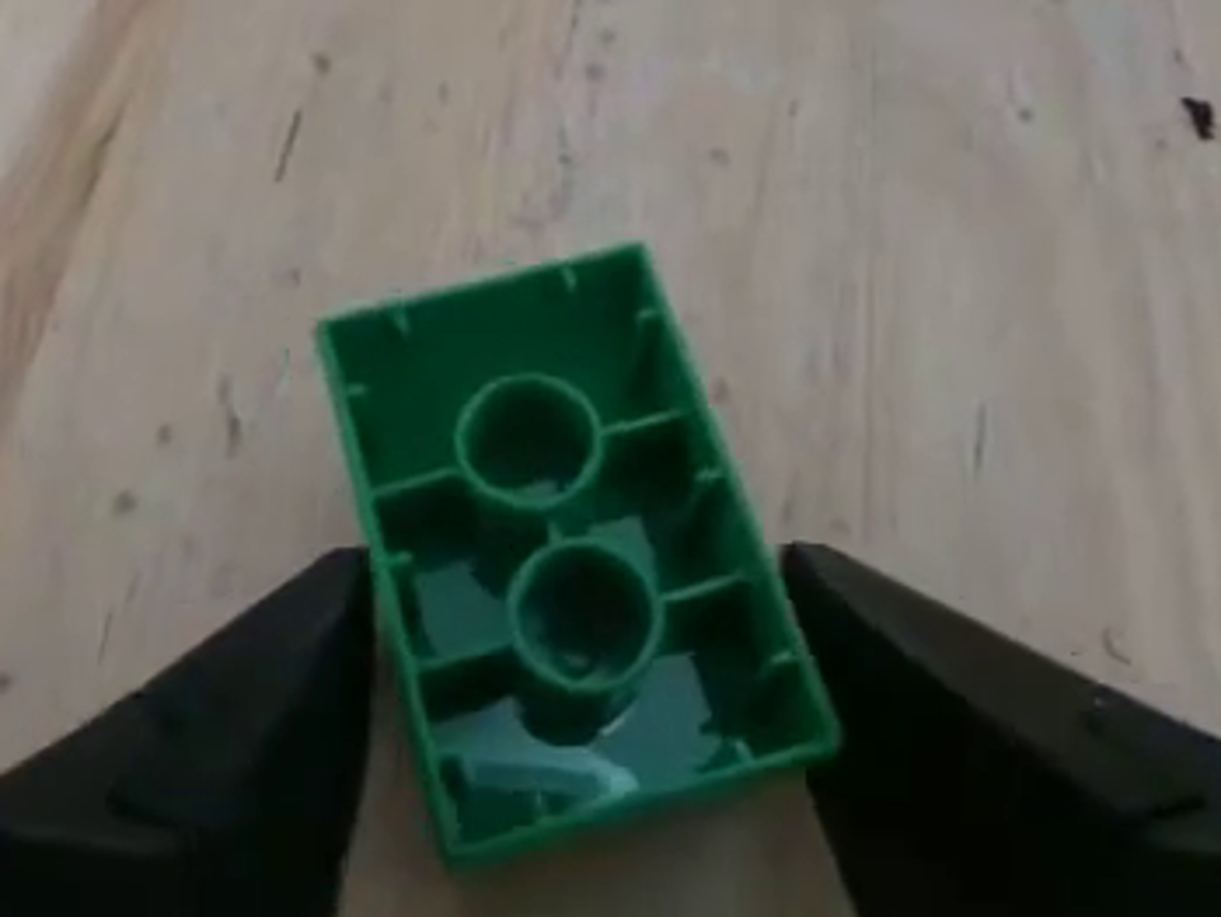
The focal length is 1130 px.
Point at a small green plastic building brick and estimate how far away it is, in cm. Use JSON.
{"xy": [601, 657], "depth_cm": 9.5}
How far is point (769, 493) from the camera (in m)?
0.123
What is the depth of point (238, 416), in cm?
12.9
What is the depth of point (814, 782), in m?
0.096
